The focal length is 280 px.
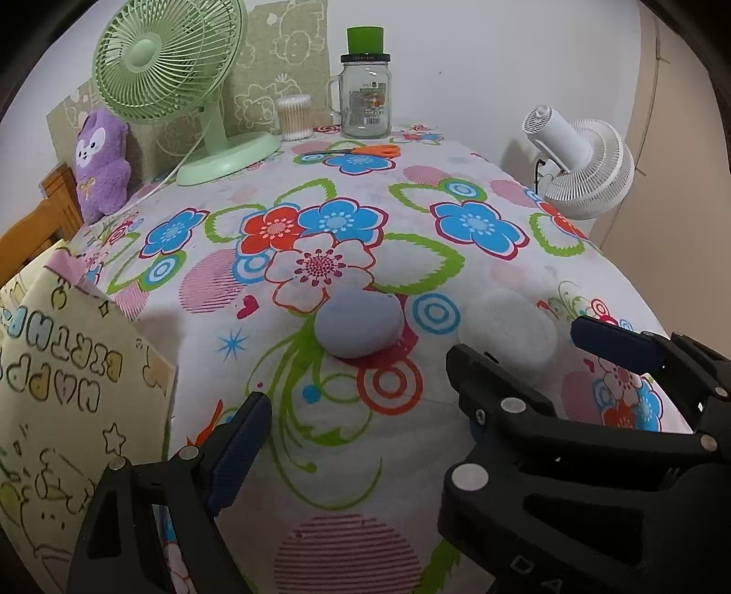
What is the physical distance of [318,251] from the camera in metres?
0.187

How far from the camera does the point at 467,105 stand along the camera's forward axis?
18.23 inches

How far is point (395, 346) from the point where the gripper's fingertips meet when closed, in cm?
2.7

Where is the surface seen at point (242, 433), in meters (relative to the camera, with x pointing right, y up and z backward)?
(-0.044, -0.040, -0.085)

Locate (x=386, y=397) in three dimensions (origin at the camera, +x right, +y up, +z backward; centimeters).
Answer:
(0.8, -3.5, -12.3)

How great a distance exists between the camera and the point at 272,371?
131 mm

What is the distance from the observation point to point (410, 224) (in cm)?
20.5

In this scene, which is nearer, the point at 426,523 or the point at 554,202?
the point at 426,523

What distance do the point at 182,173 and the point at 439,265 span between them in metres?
0.391

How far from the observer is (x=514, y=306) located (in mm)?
128

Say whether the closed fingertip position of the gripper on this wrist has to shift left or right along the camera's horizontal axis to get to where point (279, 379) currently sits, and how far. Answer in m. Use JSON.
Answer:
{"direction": "left", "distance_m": 0.043}

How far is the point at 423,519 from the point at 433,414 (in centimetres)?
4.7

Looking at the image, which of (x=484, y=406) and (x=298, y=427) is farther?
(x=298, y=427)

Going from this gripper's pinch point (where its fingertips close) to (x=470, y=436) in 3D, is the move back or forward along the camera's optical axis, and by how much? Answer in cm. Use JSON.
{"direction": "back", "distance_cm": 2.1}

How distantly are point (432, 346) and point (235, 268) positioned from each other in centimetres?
14.1

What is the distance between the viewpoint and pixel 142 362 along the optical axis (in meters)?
0.098

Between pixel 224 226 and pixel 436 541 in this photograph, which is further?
pixel 224 226

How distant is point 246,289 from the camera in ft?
0.546

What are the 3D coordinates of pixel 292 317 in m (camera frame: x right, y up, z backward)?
(-0.042, 0.001, -0.151)

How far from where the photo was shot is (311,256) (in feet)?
0.602

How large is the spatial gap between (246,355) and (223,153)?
1.115 feet

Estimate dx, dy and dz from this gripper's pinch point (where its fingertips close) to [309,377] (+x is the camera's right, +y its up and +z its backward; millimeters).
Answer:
(-28, 7, 1)

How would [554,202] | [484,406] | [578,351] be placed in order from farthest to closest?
[554,202] > [578,351] > [484,406]

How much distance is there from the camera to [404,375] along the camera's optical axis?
0.129m

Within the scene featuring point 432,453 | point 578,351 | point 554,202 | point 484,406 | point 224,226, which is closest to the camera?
point 484,406

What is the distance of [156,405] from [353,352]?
10.3 centimetres
